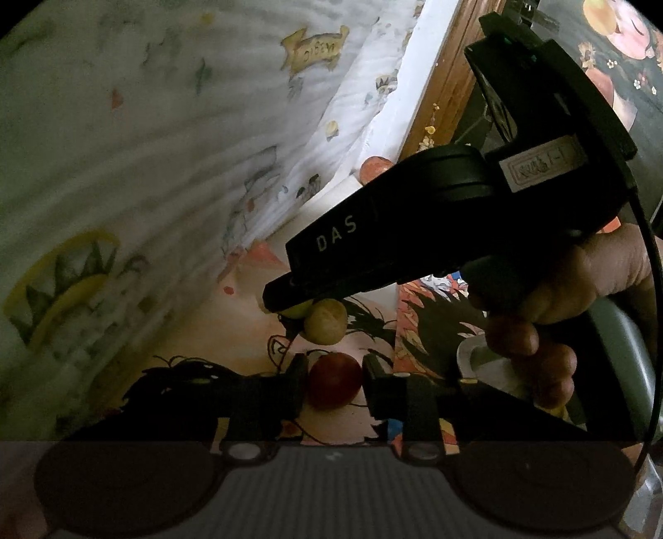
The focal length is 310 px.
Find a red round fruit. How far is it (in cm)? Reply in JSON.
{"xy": [335, 377], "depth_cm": 14.6}
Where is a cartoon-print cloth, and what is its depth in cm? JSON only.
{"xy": [164, 132], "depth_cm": 6.5}
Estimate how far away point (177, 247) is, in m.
0.099
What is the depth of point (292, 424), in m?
0.142
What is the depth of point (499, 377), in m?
0.220
